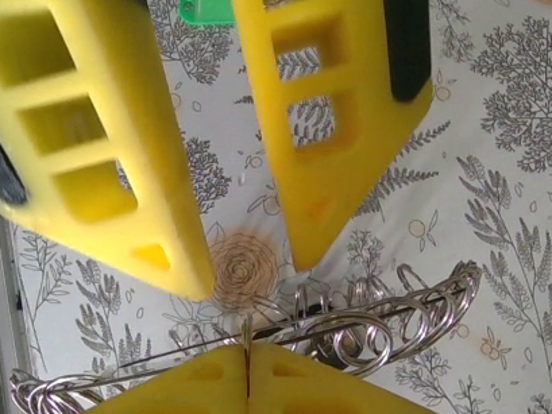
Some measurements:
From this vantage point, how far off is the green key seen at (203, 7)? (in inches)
Approximately 11.3 inches
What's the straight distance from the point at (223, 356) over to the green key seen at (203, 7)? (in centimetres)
Approximately 24.7 centimetres
